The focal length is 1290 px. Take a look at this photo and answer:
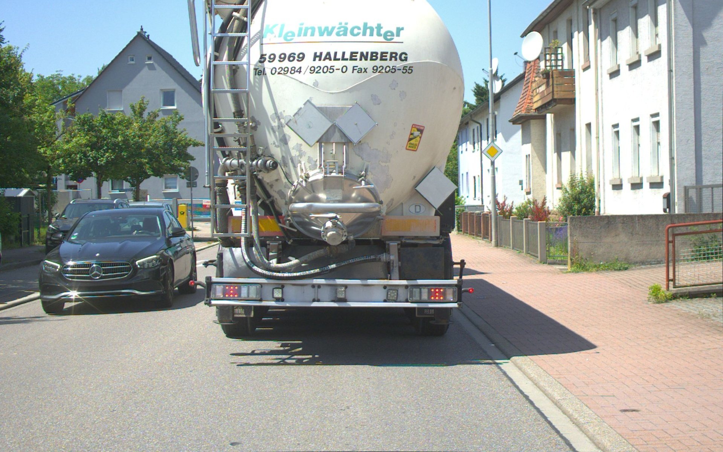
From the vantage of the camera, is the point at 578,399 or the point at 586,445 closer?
the point at 586,445

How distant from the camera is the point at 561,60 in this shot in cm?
4190

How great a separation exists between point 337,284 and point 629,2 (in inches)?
939

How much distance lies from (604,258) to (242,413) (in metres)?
15.9

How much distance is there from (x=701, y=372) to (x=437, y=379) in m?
2.24

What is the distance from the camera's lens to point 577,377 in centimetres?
1087

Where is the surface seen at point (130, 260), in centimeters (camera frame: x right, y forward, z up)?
(-326, 1841, -56)

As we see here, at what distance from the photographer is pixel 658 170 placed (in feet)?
101

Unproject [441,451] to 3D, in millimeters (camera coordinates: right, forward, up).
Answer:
(503, 7860, -1389)

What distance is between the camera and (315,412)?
30.2 ft

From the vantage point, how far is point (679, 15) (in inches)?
1115

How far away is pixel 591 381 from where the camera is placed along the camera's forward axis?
1070 centimetres

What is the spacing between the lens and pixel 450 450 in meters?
7.93

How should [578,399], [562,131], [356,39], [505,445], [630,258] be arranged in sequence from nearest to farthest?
[505,445] < [578,399] < [356,39] < [630,258] < [562,131]

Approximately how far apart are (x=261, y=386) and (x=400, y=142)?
101 inches

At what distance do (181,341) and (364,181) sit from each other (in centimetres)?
379

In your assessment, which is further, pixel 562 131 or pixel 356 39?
pixel 562 131

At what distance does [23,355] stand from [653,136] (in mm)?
20981

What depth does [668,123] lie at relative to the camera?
30.1 metres

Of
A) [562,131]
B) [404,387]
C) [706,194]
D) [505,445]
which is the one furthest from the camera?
[562,131]

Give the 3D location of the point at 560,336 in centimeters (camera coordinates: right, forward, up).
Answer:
(220, 1408, -125)

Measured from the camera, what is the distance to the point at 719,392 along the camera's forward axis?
9.94 m

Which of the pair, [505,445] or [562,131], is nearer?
[505,445]
